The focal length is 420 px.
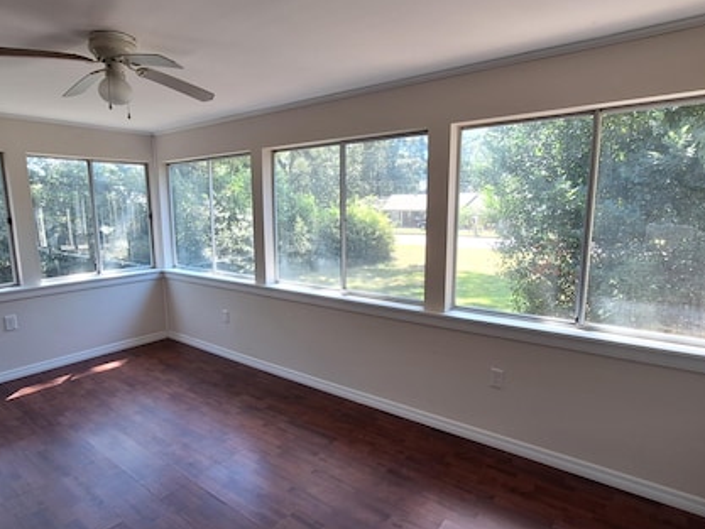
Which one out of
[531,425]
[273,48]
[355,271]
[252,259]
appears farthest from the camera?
[252,259]

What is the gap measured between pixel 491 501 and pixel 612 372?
94 cm

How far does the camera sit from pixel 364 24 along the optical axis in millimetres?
1964

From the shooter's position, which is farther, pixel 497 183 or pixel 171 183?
pixel 171 183

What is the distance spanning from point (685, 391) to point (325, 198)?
2.57 m

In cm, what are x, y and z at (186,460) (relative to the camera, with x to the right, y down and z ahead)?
(-104, 122, 252)

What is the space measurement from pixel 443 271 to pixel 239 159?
7.55ft

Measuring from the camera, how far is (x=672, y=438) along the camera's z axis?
2235mm

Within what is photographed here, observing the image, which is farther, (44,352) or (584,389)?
(44,352)

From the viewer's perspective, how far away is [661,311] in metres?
2.32

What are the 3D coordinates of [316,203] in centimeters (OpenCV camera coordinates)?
(-32, -51, 358)

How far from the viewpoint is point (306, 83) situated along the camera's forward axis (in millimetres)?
2884

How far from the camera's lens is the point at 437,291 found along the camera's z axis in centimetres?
291

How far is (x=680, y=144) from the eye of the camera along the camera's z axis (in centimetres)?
221

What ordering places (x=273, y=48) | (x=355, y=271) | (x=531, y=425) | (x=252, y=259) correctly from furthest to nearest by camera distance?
1. (x=252, y=259)
2. (x=355, y=271)
3. (x=531, y=425)
4. (x=273, y=48)

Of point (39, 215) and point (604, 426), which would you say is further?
point (39, 215)

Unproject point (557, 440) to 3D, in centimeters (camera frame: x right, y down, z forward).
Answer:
(118, 104, 255)

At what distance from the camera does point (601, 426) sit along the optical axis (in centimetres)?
241

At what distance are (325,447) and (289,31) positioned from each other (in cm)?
239

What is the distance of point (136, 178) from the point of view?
15.0ft

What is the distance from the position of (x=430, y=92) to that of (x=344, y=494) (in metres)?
2.47

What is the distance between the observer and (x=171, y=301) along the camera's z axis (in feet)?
15.8

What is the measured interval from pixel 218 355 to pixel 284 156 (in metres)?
2.15
